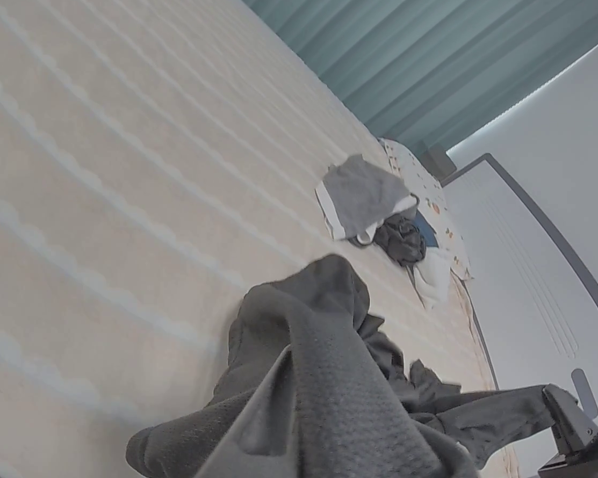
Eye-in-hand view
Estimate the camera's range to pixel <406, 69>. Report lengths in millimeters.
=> 1368 millimeters
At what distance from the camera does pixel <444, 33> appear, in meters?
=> 1.183 meters
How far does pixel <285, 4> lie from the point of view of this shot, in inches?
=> 47.8 inches
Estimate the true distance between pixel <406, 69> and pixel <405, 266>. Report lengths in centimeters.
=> 129.4 centimeters
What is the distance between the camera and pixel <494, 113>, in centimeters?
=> 143.4 centimeters
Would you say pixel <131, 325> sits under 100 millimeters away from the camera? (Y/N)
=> N
